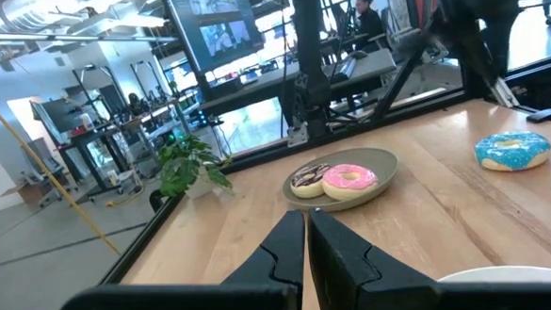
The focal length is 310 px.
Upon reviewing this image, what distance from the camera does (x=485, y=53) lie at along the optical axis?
1.242 feet

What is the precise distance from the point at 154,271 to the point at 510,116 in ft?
2.172

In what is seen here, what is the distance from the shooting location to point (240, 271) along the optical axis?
63mm

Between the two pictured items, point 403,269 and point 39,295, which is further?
point 39,295

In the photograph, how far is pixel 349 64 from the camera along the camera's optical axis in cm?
123.0

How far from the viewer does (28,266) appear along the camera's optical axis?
262.6cm

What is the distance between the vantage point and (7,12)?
11.438ft

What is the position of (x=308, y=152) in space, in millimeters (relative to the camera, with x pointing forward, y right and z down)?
(728, 78, -6)

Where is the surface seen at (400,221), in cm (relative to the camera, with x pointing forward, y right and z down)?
(37.8, 15.6, 8.4)

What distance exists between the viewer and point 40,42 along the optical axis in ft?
13.016

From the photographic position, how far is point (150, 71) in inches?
167.92

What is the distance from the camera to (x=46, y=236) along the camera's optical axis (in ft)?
10.395

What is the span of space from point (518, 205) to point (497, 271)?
12.4 cm

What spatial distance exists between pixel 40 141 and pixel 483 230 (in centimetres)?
460.9

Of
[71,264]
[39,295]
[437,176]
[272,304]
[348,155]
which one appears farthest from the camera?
[71,264]

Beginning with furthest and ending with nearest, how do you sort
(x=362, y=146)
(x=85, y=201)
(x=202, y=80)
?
(x=85, y=201) > (x=202, y=80) > (x=362, y=146)

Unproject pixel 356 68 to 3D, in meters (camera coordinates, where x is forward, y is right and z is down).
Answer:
(1.180, 0.311, -0.332)

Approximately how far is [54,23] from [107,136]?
166.0 cm

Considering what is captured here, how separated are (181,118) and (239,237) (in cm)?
378.9

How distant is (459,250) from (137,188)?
12.219ft

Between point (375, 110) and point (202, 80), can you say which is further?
point (202, 80)

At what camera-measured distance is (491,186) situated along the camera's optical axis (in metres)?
0.382

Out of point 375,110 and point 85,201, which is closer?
point 375,110
